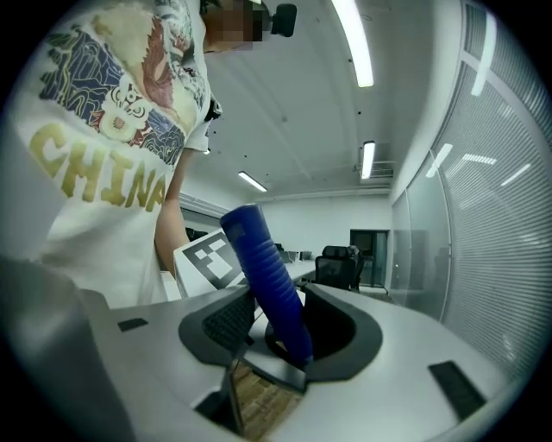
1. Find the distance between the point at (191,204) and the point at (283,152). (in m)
Measured point to point, the point at (191,204) and the point at (283,152) are 3.22m apart.
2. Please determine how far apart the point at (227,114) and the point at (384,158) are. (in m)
The estimated distance from the point at (384,158) to the point at (227,114) is 4.19m.
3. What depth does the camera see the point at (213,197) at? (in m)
In this image, the depth of the point at (213,197) is roughly 4.24m.
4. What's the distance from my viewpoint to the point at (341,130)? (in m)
From the viewpoint of this photo, the point at (341,130) is 2.45m away.
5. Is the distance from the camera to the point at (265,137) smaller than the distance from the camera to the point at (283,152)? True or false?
True.
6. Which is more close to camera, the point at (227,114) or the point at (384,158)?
Measured from the camera, the closer of the point at (227,114) and the point at (384,158) is the point at (227,114).
